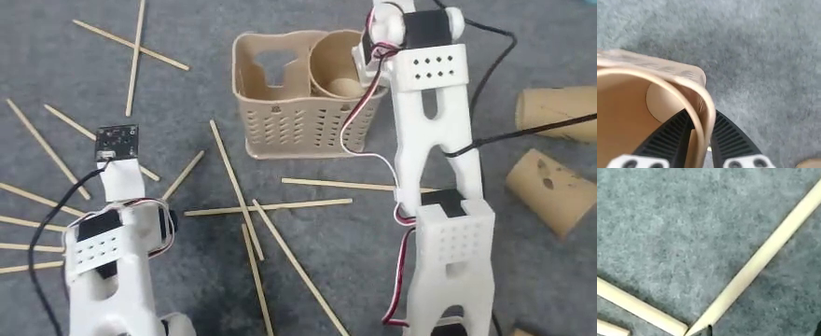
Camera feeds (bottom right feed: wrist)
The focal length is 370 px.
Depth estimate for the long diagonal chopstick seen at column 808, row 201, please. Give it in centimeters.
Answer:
13.1 centimeters
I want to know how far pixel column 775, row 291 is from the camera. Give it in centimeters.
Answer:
13.7 centimeters
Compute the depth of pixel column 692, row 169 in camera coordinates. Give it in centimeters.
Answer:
14.2 centimeters
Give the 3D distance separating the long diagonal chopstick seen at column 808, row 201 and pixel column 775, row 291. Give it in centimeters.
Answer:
3.5 centimeters
